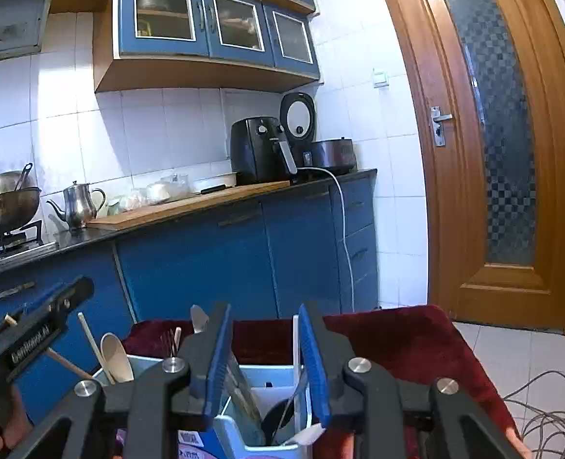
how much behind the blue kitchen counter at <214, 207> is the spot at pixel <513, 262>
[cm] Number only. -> 26
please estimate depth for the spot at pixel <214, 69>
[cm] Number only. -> 109
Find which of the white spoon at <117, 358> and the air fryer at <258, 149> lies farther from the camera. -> air fryer
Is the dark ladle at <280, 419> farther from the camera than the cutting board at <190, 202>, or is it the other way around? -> cutting board
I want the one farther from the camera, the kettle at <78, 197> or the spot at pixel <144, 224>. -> kettle at <78, 197>
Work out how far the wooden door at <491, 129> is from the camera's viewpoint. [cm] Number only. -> 100
